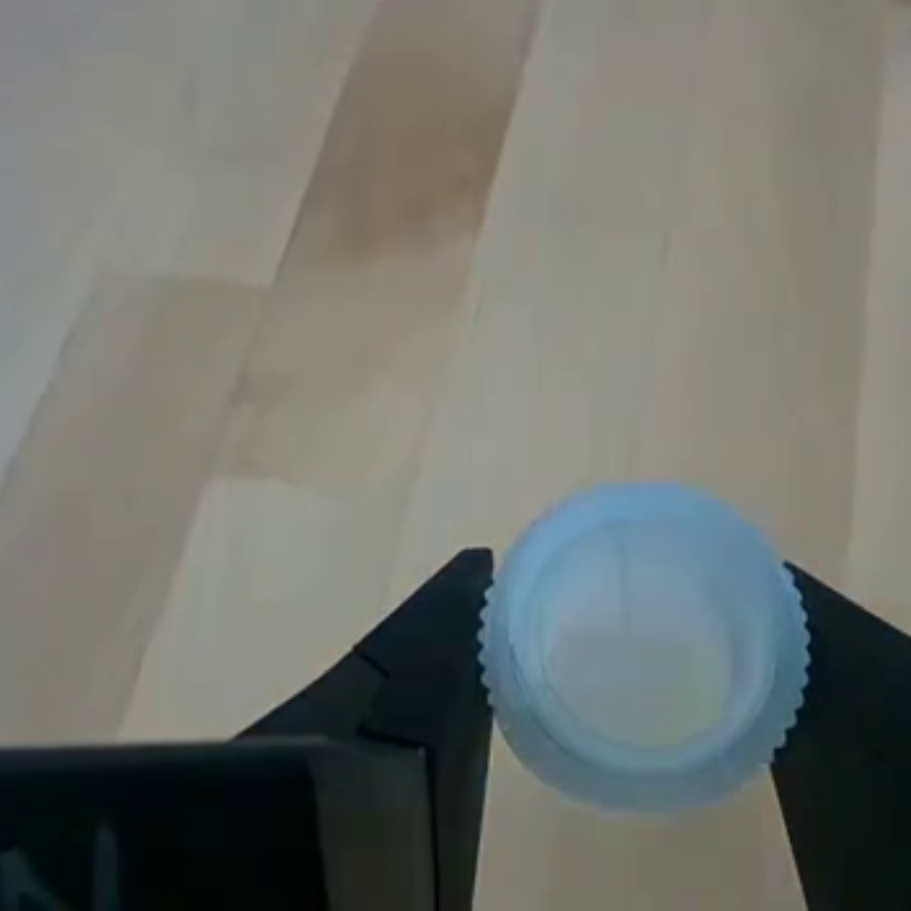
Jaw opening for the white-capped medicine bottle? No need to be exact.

0.03 m

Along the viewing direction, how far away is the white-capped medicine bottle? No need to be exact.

0.08 m

